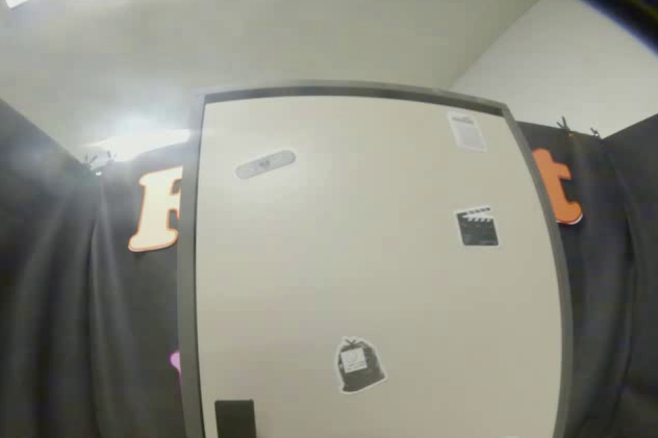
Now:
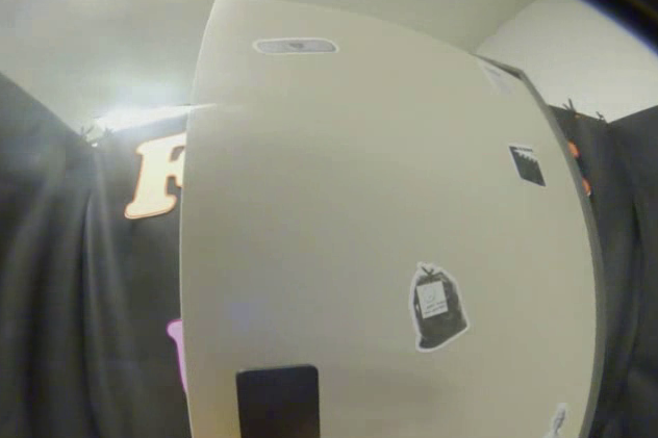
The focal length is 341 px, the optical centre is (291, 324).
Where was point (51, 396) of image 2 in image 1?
[60, 419]
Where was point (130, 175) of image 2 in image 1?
[133, 206]
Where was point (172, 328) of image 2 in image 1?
[174, 358]
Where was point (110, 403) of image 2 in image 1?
[116, 426]
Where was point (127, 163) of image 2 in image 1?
[130, 194]
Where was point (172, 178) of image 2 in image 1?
[173, 211]
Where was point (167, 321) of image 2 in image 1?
[170, 352]
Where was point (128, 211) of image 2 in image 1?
[132, 244]
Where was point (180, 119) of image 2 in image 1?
[180, 150]
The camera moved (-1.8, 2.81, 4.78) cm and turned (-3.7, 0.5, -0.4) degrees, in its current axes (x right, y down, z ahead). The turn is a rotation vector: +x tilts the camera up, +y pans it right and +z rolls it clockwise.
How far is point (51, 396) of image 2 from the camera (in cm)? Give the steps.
Match in image 1: (60, 419)
Lens distortion: too large to triangulate
Depth ≈ 65.2 cm
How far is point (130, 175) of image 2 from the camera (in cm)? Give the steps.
Match in image 1: (133, 206)
Lens distortion: too large to triangulate
Depth ≈ 79.9 cm
